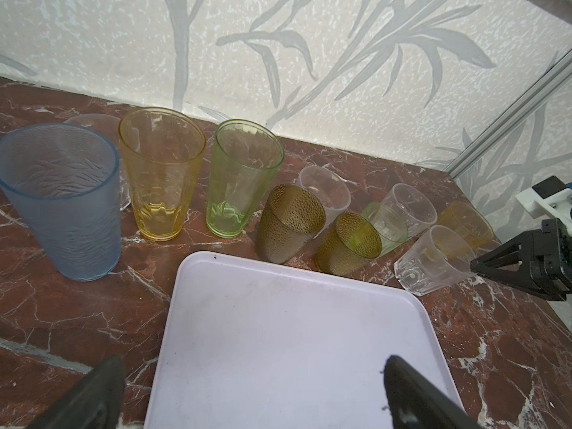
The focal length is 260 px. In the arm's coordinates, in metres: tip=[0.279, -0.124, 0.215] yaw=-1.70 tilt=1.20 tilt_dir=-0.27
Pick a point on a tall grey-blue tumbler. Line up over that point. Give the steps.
Tall grey-blue tumbler: at (53, 164)
Going straight down, the gripper lands at: (184, 426)
Offset right in the picture ≈ -0.163 m
Offset up in the picture ≈ 0.174 m
Picture right, in the arm's axes = (cos(yaw), sin(yaw)) = (cos(-1.70), sin(-1.70)) = (-0.129, -0.992)
Picture up, in the arm's axes = (-sin(yaw), cos(yaw)) = (0.992, -0.129)
Move = offset right · picture right + offset up · picture up = -0.163 · (-0.129, -0.992) + 0.174 · (0.992, -0.129) = (0.194, 0.139) m
New position = tip + move = (0.279, -0.124) + (0.194, 0.139) = (0.473, 0.015) m
Length of the move = √(0.194² + 0.139²) = 0.239 m
Lined up before the move (within 0.02 m)? 0.239 ≥ 0.02, so no
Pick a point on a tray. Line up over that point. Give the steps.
Tray: at (281, 340)
Going straight down, the gripper lands at: (184, 426)
Offset right in the picture ≈ 0.103 m
Offset up in the picture ≈ 0.083 m
Picture right, in the arm's axes = (cos(yaw), sin(yaw)) = (cos(-1.70), sin(-1.70)) = (-0.129, -0.992)
Picture up, in the arm's axes = (-sin(yaw), cos(yaw)) = (0.992, -0.129)
Move = offset right · picture right + offset up · picture up = 0.103 · (-0.129, -0.992) + 0.083 · (0.992, -0.129) = (0.069, -0.113) m
New position = tip + move = (0.279, -0.124) + (0.069, -0.113) = (0.348, -0.237) m
Length of the move = √(0.069² + (-0.113)²) = 0.132 m
Lined up before the move (within 0.02 m)? 0.132 ≥ 0.02, so no
